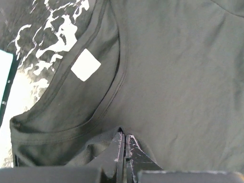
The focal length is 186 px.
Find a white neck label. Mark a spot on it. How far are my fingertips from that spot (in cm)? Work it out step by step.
Where the fingertips would meet: at (125, 138), depth ≈ 14.9 cm
White neck label: at (86, 65), depth ≈ 23.3 cm
Forward = object depth - fingertip depth = 23.3 - 14.9 = 8.4 cm
Right of the fingertips ≈ -5.1 cm
Down from the fingertips ≈ -8.2 cm
Distance = sqrt(forward^2 + right^2 + down^2) = sqrt(8.4^2 + (-5.1)^2 + (-8.2)^2) = 12.8 cm
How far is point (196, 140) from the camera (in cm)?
32.0
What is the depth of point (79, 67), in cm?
23.0
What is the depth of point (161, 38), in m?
0.264
